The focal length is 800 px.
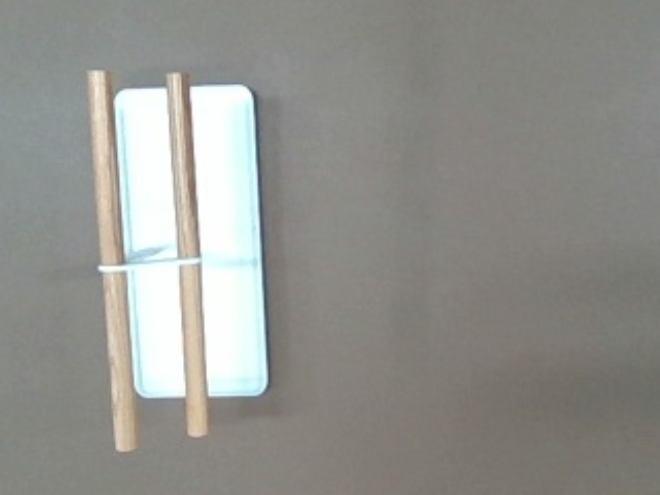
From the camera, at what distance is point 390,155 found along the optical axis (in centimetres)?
61.5

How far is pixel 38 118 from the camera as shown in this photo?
63.8cm

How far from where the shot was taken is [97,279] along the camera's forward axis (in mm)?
644

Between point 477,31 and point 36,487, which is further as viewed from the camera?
point 36,487

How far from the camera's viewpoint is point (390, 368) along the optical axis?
628 millimetres

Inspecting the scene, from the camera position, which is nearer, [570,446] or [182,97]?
[182,97]

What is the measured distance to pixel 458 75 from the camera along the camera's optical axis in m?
0.605

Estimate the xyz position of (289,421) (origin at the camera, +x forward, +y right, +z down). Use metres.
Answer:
(0.639, -0.031, 0.141)

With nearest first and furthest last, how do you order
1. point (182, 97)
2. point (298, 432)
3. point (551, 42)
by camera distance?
1. point (182, 97)
2. point (551, 42)
3. point (298, 432)

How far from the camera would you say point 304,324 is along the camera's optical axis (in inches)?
24.86

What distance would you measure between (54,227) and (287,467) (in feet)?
0.869

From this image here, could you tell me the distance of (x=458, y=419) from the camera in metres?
0.627

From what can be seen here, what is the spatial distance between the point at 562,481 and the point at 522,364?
0.337ft

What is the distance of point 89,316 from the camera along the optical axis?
2.124 feet

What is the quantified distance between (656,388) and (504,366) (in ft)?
0.402

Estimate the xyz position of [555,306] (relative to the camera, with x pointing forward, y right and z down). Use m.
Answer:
(0.613, 0.177, 0.046)

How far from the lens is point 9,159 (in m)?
0.642

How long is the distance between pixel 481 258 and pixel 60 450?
37.5 centimetres

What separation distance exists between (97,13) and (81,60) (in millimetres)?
38

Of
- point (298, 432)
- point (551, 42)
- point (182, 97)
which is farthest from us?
point (298, 432)

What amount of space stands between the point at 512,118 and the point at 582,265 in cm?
12.5

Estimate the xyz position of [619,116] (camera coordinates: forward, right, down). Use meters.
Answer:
(0.597, 0.220, -0.099)
